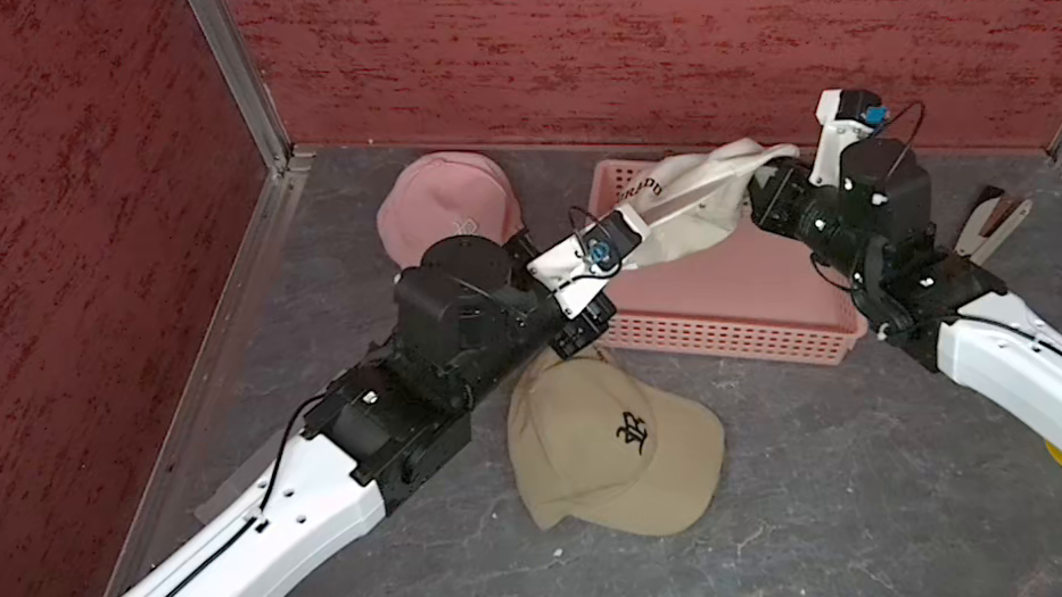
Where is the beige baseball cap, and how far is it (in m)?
(598, 442), 0.872 m
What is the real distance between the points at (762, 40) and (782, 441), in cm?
53.1
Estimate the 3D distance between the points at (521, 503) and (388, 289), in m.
0.357
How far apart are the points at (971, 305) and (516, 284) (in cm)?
33.1
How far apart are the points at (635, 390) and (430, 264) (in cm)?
49.5
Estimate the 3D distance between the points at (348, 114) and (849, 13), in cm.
72.9
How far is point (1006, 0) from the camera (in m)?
1.068
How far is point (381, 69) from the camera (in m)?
1.162
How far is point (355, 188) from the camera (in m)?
1.190
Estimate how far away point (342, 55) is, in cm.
113.9
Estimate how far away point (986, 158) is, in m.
1.234
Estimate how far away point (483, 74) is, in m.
1.167
